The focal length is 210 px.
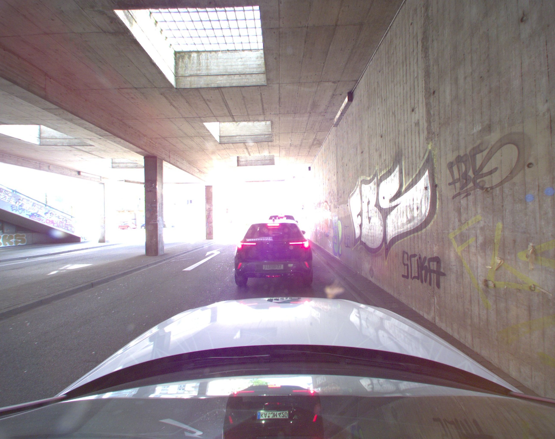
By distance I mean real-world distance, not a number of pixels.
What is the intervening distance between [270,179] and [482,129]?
1561 centimetres

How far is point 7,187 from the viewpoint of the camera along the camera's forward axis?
1146 centimetres

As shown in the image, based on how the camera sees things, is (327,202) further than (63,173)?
No

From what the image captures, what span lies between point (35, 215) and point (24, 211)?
0.57 metres

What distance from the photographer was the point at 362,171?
5.09 metres

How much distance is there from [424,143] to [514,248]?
5.58ft

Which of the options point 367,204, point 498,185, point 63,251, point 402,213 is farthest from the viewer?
point 63,251

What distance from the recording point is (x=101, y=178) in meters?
15.5

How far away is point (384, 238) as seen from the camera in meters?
4.10

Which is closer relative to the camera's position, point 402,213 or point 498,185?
point 498,185

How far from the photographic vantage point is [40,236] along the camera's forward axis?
47.7 ft

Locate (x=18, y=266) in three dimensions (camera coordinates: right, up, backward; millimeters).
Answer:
(-9563, -1745, -7568)

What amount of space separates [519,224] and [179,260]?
28.6 feet

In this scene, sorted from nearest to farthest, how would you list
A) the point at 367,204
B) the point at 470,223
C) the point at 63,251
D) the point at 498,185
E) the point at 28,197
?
1. the point at 498,185
2. the point at 470,223
3. the point at 367,204
4. the point at 63,251
5. the point at 28,197

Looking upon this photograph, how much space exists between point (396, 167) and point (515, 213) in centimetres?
200

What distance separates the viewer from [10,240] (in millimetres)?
12926

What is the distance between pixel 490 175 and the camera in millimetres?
2028

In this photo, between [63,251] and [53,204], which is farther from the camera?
[53,204]

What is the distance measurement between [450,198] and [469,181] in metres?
0.29

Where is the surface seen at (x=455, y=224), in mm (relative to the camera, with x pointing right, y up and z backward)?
(2038, -76, -2427)

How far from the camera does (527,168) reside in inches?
68.2

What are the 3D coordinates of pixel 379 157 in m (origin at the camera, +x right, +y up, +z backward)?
(2.00, 1.23, -4.23)

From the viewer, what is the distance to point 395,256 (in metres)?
3.73
